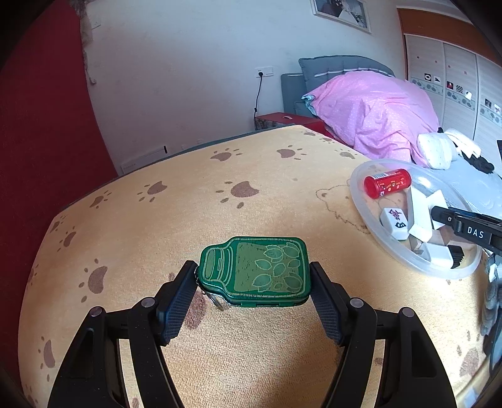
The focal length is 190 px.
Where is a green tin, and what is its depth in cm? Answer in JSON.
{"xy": [256, 270], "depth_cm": 10.3}
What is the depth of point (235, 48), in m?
1.10
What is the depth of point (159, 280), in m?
0.18
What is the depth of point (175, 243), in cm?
21.7
